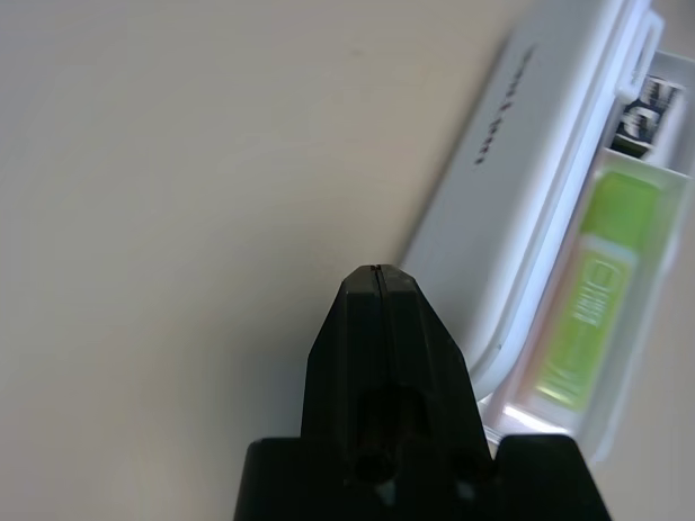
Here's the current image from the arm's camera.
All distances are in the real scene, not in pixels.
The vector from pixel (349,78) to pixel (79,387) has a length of 20.0 cm.
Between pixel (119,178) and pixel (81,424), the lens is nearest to pixel (81,424).
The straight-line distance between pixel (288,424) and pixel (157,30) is 23.3 cm.
